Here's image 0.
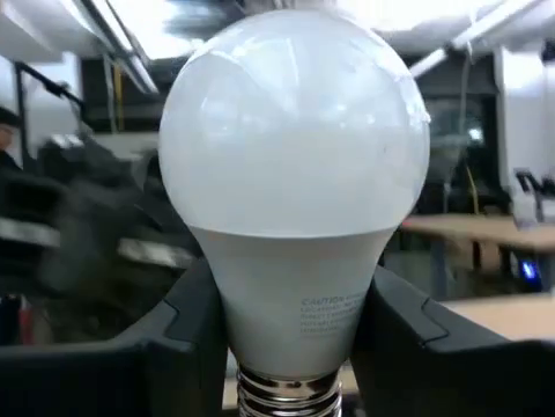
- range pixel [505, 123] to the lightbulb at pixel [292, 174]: 4.6 meters
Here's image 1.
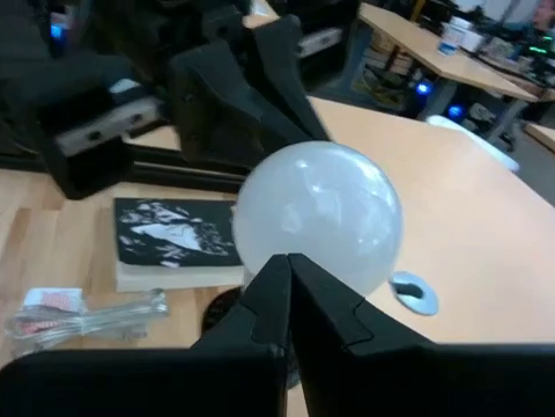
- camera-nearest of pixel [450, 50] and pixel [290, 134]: pixel [290, 134]
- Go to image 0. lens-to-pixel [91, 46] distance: 3.6 meters
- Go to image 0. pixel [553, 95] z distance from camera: 3.8 meters
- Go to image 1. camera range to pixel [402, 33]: 2.7 meters
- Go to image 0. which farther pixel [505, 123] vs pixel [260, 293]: pixel [505, 123]
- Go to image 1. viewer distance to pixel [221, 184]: 0.6 meters
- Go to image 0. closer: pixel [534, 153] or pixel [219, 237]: pixel [219, 237]
